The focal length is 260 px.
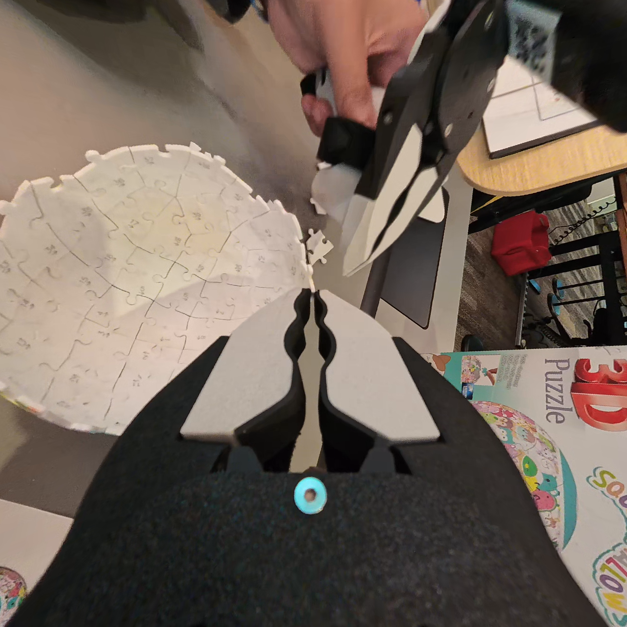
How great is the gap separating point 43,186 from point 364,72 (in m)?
0.169

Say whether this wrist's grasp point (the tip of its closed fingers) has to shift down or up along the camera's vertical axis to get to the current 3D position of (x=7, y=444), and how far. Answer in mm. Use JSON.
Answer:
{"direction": "down", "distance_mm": 78}

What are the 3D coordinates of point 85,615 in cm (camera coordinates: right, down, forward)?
(-3.2, 4.2, 3.6)

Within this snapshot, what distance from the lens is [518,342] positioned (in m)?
2.025

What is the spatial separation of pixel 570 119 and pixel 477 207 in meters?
0.982

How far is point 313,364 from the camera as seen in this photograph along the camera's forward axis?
9.65 inches

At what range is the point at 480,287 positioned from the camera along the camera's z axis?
1.916m

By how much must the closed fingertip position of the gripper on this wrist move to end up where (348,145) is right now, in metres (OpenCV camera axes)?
(0.020, -0.083, 0.004)

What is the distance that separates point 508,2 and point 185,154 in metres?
0.171

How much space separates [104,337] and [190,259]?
0.065 meters

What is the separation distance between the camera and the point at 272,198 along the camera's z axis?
0.248m

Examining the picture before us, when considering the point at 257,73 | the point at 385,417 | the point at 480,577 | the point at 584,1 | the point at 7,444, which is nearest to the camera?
the point at 480,577

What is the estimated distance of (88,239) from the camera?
0.135 metres

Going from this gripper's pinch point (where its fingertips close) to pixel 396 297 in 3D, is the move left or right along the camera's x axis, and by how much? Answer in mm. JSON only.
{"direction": "right", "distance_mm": 103}

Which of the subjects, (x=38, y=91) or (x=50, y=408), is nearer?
(x=50, y=408)

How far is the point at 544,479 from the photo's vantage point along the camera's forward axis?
0.193 metres

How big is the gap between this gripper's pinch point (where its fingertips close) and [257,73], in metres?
0.261

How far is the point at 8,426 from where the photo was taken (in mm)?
136

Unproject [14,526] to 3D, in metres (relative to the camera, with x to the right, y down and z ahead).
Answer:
(-0.150, 0.107, 0.132)

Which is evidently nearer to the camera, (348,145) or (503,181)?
(348,145)

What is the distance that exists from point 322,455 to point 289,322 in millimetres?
183

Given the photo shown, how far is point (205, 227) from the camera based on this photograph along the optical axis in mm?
158

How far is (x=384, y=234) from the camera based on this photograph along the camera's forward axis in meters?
0.178

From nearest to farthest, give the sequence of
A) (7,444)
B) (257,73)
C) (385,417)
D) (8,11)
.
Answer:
(385,417)
(7,444)
(8,11)
(257,73)

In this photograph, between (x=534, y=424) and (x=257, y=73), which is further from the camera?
(x=257, y=73)

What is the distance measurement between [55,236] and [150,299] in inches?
2.21

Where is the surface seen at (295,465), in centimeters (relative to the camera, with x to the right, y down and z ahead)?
(-1.5, 12.7, 21.9)
